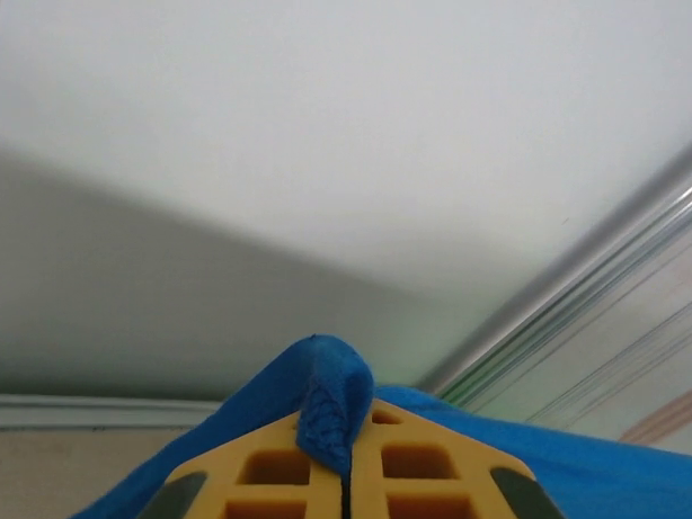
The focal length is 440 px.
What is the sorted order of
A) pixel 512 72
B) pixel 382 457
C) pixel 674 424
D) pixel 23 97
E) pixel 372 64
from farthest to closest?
pixel 674 424
pixel 512 72
pixel 372 64
pixel 23 97
pixel 382 457

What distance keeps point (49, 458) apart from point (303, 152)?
44.7cm

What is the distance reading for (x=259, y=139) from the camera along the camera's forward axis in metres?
0.465

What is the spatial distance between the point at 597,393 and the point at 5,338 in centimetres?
93.1

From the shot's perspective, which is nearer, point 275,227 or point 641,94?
point 275,227

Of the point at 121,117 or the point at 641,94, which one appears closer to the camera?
the point at 121,117

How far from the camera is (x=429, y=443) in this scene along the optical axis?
0.072 meters

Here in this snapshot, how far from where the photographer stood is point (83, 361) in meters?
0.596

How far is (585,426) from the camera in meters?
0.804

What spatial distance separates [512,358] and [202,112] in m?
0.780

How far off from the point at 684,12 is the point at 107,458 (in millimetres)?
902

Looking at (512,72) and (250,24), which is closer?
(250,24)

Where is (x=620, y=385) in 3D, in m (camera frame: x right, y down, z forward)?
(0.490, 0.225, 0.783)

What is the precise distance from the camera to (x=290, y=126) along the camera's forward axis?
46.7 centimetres

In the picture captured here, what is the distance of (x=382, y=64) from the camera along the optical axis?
0.456 meters

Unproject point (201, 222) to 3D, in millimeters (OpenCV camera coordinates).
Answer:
(-169, -44, 511)

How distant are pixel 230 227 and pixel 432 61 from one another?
29.8 centimetres

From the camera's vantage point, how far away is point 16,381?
574mm

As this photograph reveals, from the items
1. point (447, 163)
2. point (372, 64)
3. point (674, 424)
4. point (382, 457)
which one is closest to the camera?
point (382, 457)

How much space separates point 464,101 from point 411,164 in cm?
9.8

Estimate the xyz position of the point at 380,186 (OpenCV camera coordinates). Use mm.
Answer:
(45, -96, 576)

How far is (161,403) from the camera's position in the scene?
629 mm

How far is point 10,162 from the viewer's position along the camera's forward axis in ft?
1.283
